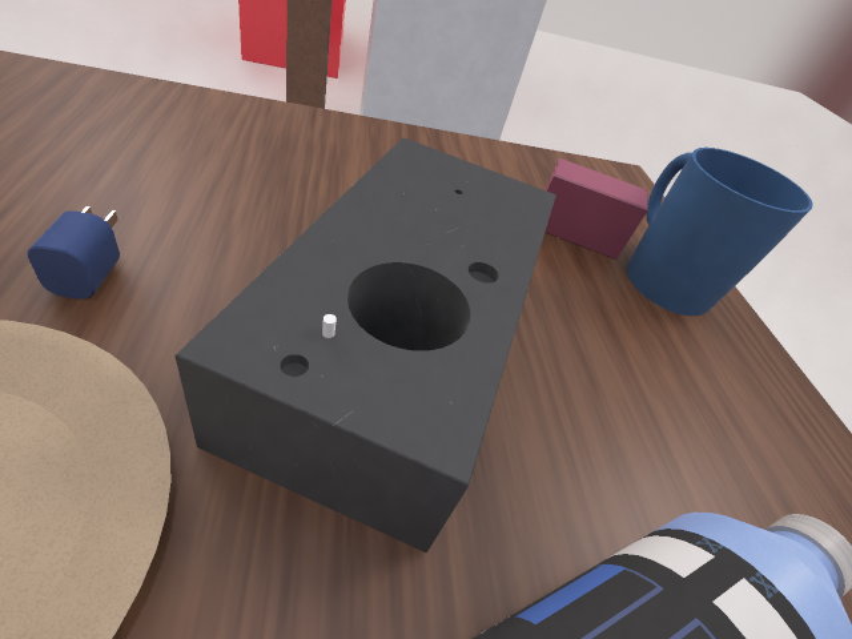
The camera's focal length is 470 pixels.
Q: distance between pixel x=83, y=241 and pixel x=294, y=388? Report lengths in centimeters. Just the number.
15.3
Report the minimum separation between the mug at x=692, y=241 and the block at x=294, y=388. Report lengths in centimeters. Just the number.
8.7
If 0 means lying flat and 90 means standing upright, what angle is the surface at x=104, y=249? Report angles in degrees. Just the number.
89
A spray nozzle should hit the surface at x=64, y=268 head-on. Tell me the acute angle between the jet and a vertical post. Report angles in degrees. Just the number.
90
